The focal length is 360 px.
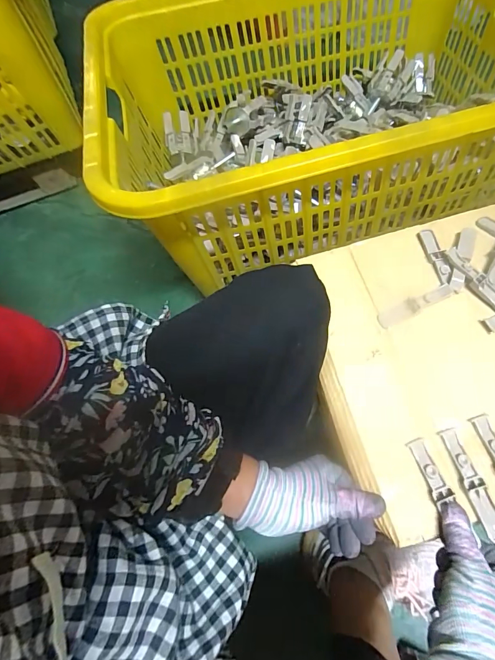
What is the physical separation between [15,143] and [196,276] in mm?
534

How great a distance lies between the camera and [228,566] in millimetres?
394

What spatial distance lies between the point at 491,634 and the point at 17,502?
32.0 centimetres

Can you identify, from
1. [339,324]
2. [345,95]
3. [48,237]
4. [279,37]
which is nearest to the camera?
[339,324]

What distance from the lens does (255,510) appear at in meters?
0.35

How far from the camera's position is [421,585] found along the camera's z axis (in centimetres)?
50.9

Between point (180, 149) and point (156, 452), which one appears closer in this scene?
point (156, 452)

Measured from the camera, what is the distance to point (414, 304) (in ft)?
1.40

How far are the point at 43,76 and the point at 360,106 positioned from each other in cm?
69.0

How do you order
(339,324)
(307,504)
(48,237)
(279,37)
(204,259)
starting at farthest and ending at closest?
(48,237) → (279,37) → (204,259) → (339,324) → (307,504)

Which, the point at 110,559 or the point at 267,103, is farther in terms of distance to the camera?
the point at 267,103

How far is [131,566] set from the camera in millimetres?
316

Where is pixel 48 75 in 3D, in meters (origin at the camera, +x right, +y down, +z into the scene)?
(-0.411, -0.547, 0.774)

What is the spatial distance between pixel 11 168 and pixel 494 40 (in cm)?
110.7

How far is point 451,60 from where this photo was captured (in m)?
0.74

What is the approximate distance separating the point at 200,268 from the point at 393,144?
1.227 feet

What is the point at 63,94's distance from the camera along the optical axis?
83.2 centimetres

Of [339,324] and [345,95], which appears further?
[345,95]

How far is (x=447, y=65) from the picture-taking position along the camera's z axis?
76.1cm

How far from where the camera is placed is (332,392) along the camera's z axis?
42.3 centimetres

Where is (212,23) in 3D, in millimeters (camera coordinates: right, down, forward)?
(-70, -640, 695)

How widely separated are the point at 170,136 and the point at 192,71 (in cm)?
15.2

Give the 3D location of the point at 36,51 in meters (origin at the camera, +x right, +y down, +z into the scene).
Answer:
(-0.413, -0.563, 0.728)
